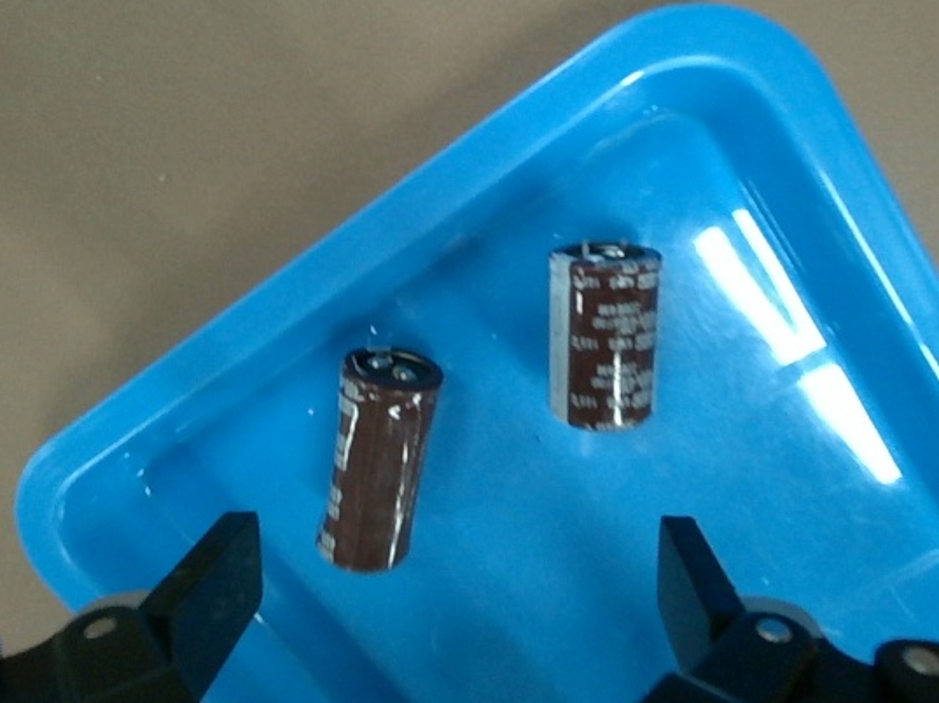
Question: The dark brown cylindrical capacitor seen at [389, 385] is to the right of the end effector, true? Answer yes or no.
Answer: no

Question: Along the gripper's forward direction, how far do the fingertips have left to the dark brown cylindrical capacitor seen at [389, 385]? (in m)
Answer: 0.027 meters

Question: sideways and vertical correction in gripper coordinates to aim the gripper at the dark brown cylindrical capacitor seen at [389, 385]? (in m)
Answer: left: 0.021 meters and up: 0.035 meters

